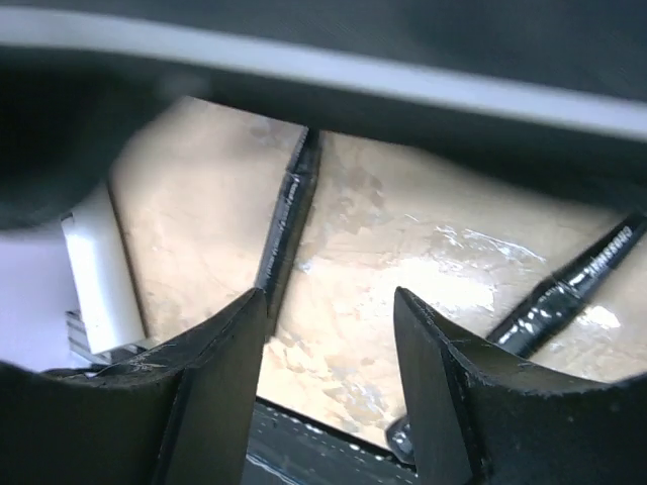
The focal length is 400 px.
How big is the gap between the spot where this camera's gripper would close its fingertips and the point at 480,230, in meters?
0.14

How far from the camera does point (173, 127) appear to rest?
1.478 ft

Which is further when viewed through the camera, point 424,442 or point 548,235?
point 548,235

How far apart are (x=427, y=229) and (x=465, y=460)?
0.21m

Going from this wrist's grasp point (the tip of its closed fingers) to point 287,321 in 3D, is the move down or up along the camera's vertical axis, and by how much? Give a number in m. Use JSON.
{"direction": "down", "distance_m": 0.049}

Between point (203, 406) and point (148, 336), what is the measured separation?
529 mm

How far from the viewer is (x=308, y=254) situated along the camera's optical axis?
33.9cm

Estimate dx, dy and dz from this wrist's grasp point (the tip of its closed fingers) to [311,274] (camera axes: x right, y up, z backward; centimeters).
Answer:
(-1.5, -0.4, -19.1)

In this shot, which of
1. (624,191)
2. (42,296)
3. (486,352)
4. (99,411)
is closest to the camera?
(99,411)

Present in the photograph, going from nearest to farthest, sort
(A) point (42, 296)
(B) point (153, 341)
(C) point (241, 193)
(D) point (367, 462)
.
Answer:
(D) point (367, 462)
(C) point (241, 193)
(B) point (153, 341)
(A) point (42, 296)

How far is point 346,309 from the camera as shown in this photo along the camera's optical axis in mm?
321

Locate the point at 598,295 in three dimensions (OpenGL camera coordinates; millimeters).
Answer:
(143, -25, -211)

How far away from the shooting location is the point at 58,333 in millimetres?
720

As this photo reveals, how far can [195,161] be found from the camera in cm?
43.0

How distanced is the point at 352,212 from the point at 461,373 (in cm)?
24.0

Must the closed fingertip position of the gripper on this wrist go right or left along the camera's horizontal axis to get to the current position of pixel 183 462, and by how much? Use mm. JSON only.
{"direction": "left", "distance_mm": 25}

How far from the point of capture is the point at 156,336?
0.53 metres

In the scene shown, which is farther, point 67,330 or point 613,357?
point 67,330

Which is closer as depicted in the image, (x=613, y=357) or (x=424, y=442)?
(x=424, y=442)

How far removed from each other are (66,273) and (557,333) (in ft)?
2.58

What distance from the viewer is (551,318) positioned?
208 millimetres

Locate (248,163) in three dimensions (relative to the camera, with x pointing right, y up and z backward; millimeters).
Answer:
(-79, 81, -376)

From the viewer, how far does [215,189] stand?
0.41 meters

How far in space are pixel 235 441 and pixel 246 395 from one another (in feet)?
0.05

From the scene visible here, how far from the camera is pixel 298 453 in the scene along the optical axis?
1.207 feet

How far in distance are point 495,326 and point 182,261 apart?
1.170 feet

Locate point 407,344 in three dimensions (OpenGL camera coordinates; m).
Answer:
(0.023, -0.029, -0.119)
